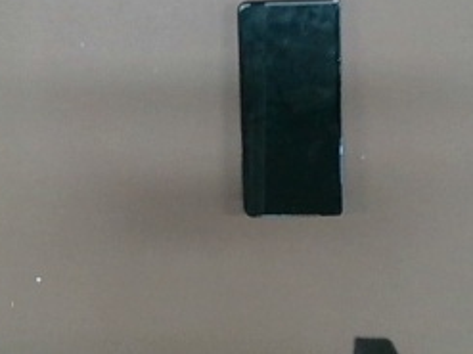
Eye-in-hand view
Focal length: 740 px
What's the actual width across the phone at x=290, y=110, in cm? About 7.2 cm
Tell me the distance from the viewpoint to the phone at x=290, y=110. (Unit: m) About 0.531 m
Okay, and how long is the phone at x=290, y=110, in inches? About 6.1 in
